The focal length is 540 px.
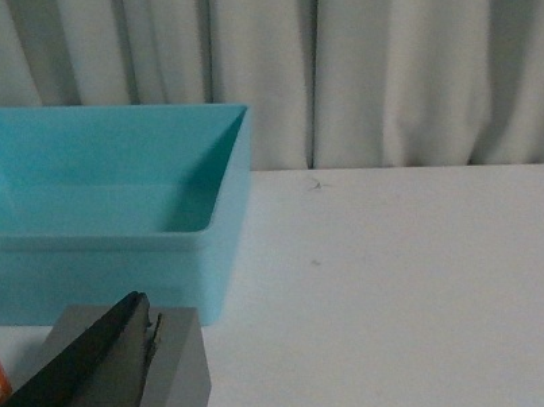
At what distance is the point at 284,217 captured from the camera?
1.918 ft

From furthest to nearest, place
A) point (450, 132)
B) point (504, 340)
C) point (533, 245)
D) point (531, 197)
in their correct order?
point (450, 132) > point (531, 197) > point (533, 245) > point (504, 340)

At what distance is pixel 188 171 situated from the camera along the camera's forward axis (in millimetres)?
633

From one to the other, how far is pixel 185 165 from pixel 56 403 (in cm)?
56.3

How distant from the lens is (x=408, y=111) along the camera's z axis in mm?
621

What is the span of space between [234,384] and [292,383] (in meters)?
0.043

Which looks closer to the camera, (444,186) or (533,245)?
(533,245)

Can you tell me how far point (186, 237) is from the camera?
396 mm

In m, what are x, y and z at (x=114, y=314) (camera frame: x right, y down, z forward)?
(-0.026, 0.018, 0.091)

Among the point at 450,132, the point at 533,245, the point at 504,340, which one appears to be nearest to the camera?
the point at 504,340

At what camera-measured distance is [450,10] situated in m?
0.546

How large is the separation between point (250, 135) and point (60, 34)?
237 mm

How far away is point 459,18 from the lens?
21.66 inches

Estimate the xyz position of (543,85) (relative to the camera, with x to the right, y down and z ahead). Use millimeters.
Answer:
(309, -134, 588)

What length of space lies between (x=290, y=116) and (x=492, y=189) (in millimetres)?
248

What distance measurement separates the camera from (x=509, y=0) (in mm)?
542

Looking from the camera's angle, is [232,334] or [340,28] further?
[340,28]

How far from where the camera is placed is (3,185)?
0.657m

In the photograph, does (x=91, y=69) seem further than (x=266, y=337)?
Yes

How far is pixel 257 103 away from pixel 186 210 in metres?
0.145

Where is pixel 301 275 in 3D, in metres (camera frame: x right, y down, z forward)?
(0.028, 0.067, 0.507)

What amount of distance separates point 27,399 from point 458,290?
17.82 inches

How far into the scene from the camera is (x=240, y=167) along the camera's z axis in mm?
538
